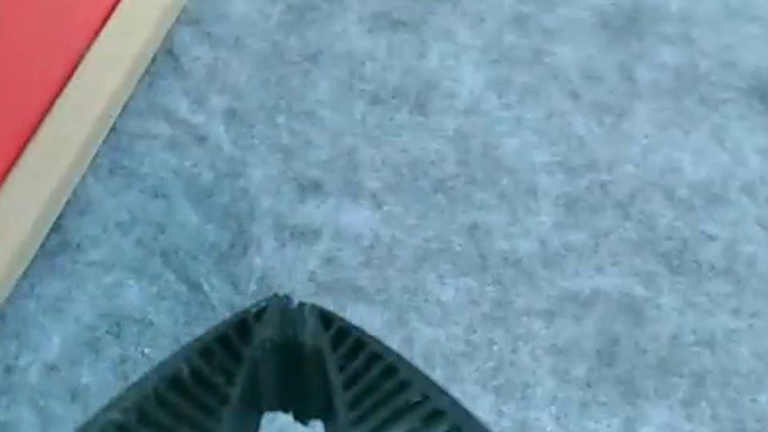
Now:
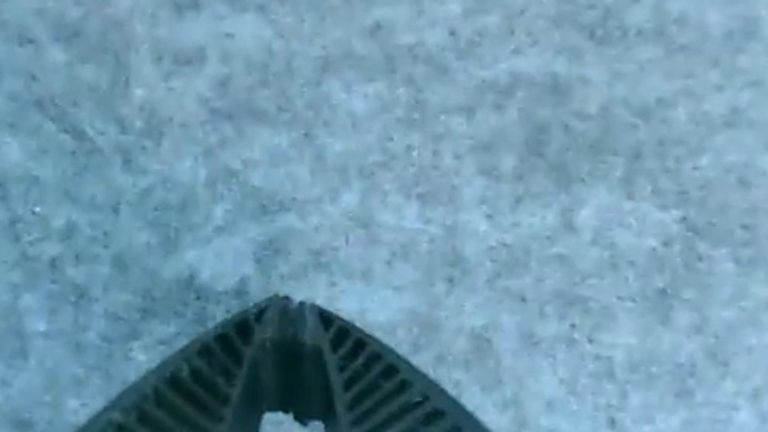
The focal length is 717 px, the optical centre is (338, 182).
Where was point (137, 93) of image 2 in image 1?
[252, 256]
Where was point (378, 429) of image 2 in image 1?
on the gripper
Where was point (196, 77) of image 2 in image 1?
[306, 249]
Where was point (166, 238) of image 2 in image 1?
hidden
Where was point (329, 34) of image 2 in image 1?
[429, 227]
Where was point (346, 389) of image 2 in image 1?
on the gripper
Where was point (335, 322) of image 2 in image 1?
on the gripper
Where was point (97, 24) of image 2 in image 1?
[226, 189]
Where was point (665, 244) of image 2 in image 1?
out of view
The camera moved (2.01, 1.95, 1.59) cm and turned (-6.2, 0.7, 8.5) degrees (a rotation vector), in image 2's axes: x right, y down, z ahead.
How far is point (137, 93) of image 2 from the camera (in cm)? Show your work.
Match in image 1: (252, 256)
Lens distortion: small
With the camera's turn undone = (252, 256) rotated by (6.2, -0.7, -8.5) degrees = (250, 191)
Parallax in x = 250 - 137 = 113 px
Pixels from centre = 250 - 338 = -88 px
Depth = (focal length × move right - pixels from centre × move ahead) / parallax = (717 × 2.01 - (-88) × 1.59) / 113 = (1441.17 - (-139.92)) / 113 = 1581.09 / 113 = 14.0 cm
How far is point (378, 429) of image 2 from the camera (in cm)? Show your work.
Match in image 1: it moves with the camera, so can't triangulate
Depth ≈ 9.3 cm
